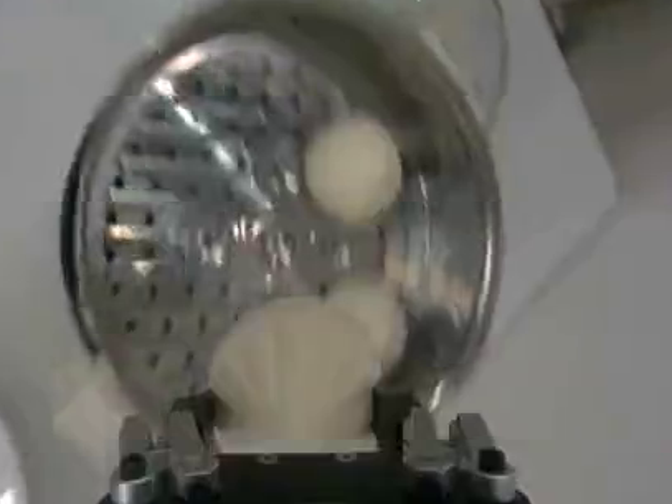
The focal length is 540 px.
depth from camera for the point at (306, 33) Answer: ~14.8in
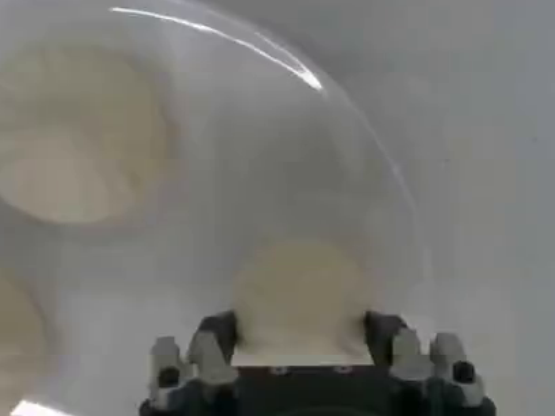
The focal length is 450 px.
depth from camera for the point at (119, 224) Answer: ~8.2in
